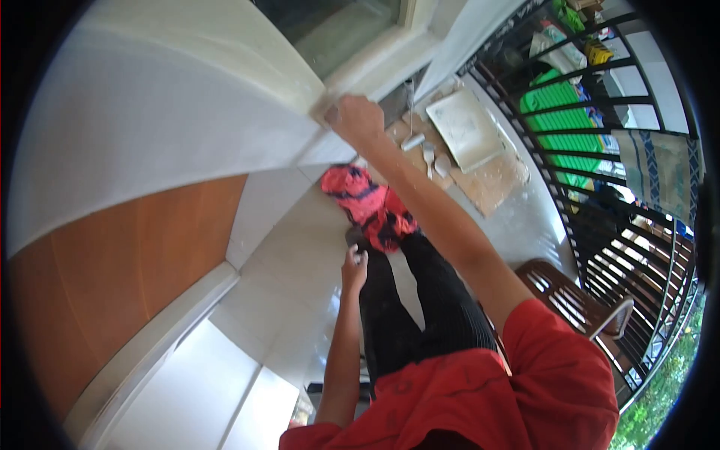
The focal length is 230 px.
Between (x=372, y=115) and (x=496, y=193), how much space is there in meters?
0.990

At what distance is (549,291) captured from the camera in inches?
33.99

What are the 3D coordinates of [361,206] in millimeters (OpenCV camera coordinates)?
(2, -140, 1071)

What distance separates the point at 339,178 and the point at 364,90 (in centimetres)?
70.0

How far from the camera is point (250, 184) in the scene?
108.8 cm

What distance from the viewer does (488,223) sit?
1.115 metres

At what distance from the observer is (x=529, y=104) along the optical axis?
0.789m

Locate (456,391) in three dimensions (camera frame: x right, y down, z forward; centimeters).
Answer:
(10.5, 17.0, 19.6)

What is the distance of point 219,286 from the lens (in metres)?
1.141

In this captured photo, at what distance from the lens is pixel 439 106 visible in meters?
0.906

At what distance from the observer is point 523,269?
3.813 feet

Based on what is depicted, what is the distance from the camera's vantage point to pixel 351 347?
428mm

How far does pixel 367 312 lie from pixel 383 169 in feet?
1.790

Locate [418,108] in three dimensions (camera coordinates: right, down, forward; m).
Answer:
(0.266, -0.590, 0.921)

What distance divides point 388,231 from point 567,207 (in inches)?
48.06

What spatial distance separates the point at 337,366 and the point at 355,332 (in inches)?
3.73

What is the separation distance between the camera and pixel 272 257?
1.263 metres

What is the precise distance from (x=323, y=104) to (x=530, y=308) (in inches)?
16.68
